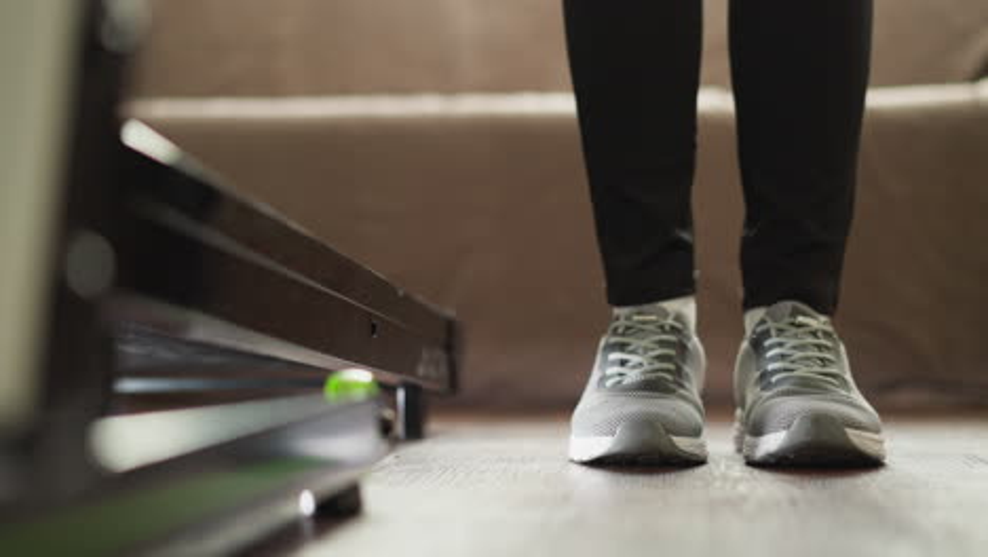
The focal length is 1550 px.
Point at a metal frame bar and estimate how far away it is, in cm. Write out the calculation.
Location: (277, 260)
Opposite edges: (125, 218), (454, 370)
Apparent size = √((454 - 125)² + (370 - 218)²) = 362 px
Real size ≈ 19.2 cm
Depth = focal length · real size / apparent size = 1550 · 19.2 / 362 = 82.2 cm
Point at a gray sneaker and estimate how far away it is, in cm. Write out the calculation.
Location: (801, 395)
Opposite edges: (763, 317), (837, 465)
Apparent size = √((837 - 763)² + (465 - 317)²) = 165 px
Real size ≈ 11.2 cm
Depth = focal length · real size / apparent size = 1550 · 11.2 / 165 = 105.2 cm
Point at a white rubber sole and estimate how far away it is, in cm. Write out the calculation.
Location: (811, 444)
Opposite edges: (735, 444), (883, 444)
Apparent size = 883 - 735 = 148 px
Real size ≈ 9.7 cm
Depth = focal length · real size / apparent size = 1550 · 9.7 / 148 = 101.6 cm
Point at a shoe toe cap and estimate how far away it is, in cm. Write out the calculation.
Location: (636, 412)
Opposite edges: (573, 416), (701, 416)
Apparent size = 701 - 573 = 128 px
Real size ≈ 8.7 cm
Depth = focal length · real size / apparent size = 1550 · 8.7 / 128 = 105.4 cm
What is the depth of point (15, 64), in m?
0.608
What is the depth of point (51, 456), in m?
0.610
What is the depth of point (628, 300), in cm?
109.7
